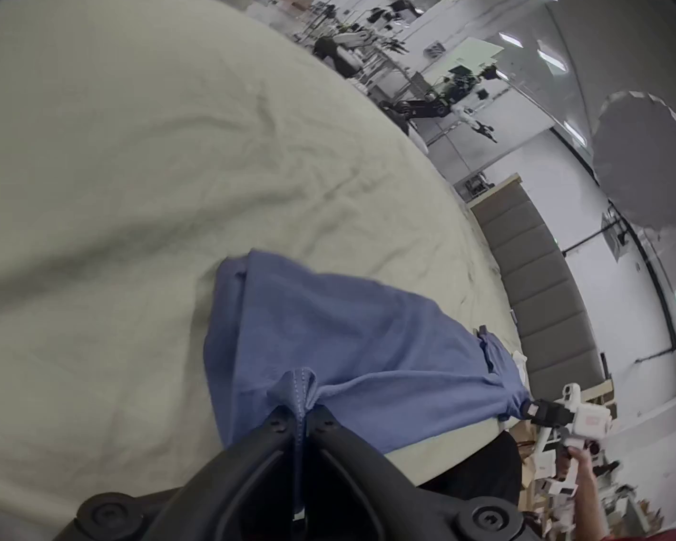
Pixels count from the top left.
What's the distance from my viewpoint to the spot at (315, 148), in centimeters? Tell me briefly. From the viewpoint of this photo, the spot at (315, 148) is 34.9cm away.
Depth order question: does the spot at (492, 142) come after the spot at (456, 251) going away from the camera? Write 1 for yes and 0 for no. 1
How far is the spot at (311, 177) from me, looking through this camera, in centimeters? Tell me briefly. The estimated depth of the spot at (311, 177) from the camera is 29.8cm.
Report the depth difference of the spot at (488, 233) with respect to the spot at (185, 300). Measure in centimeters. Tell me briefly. In this image, the spot at (488, 233) is behind the spot at (185, 300) by roughly 119.7cm.
